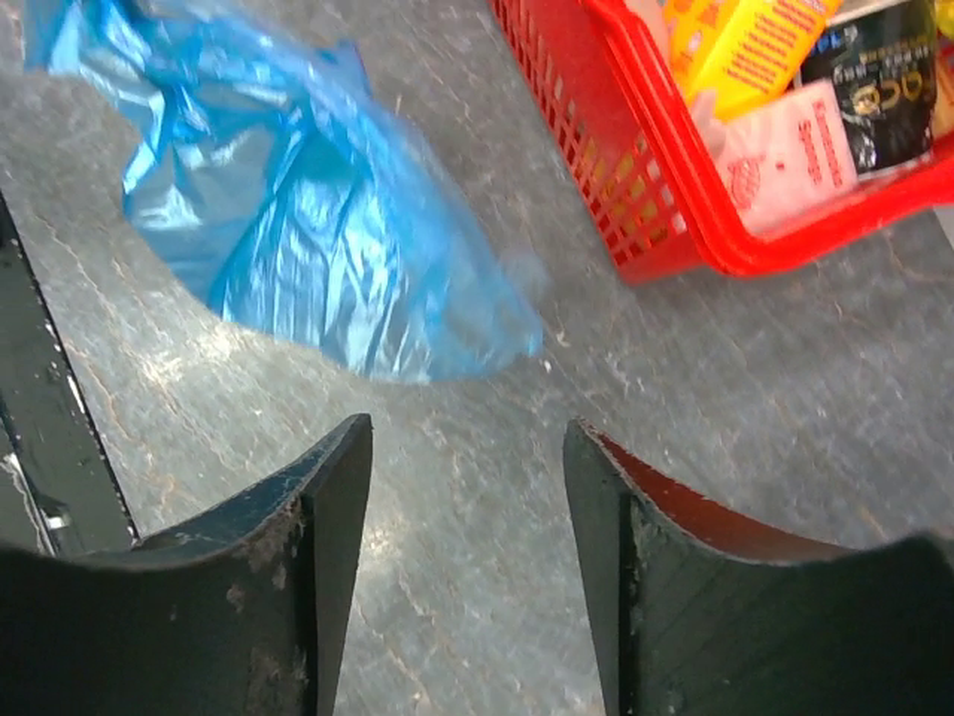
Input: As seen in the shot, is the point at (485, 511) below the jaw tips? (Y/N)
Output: Y
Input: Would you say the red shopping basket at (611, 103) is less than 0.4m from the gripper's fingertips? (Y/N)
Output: Y
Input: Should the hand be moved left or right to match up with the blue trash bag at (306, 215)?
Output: left
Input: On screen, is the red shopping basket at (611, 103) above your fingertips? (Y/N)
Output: Y
